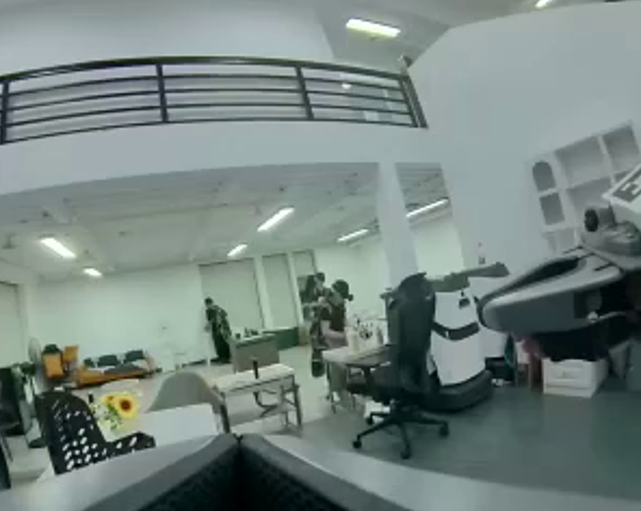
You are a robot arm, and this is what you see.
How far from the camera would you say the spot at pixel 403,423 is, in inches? ~84.3 inches.
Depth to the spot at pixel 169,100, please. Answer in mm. ~2732 millimetres.
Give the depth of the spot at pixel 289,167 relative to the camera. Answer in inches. ~119.3 inches.
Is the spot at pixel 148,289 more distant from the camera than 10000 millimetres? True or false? False.
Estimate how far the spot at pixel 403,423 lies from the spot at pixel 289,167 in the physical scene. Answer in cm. ~233.0 centimetres.
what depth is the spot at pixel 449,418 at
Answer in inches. ~91.6 inches.
